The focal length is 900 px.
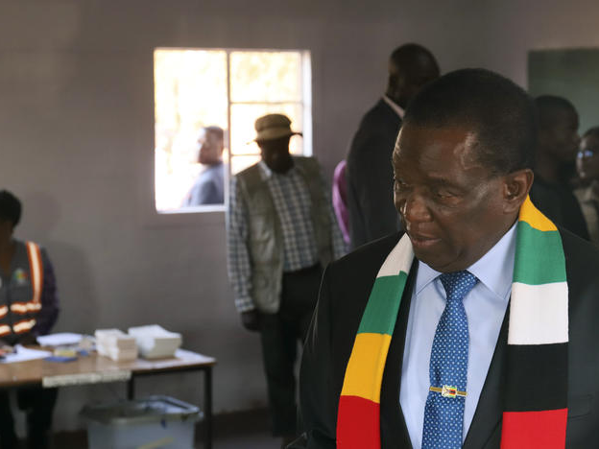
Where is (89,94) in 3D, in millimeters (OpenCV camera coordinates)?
(-1361, -844, 5853)

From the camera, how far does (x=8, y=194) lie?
17.1 feet

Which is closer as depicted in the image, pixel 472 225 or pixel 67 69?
pixel 472 225

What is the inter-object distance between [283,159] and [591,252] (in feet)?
13.2

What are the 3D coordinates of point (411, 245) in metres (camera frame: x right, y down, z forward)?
(0.20, 0.04, 1.60)

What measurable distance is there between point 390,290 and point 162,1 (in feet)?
15.8

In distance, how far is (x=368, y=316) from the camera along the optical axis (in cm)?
158

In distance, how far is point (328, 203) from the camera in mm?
5542

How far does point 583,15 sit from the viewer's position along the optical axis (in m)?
5.84

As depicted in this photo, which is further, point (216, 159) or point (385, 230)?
point (216, 159)

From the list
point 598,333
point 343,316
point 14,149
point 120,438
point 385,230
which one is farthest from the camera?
point 14,149

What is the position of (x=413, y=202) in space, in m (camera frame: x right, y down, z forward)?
(0.18, -0.03, 1.43)

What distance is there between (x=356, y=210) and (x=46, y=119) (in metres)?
2.68

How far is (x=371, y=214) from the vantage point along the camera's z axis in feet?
12.5

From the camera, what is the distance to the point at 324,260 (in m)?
5.53

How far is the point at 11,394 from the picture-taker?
5694 millimetres

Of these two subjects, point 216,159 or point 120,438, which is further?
point 216,159

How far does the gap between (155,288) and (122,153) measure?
932 millimetres

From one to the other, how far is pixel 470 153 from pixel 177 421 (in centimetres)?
363

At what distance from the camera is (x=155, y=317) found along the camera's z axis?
20.1ft

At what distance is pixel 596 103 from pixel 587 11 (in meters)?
0.63

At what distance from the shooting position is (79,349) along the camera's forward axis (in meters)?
4.98

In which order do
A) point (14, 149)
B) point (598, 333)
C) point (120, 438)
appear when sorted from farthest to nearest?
1. point (14, 149)
2. point (120, 438)
3. point (598, 333)
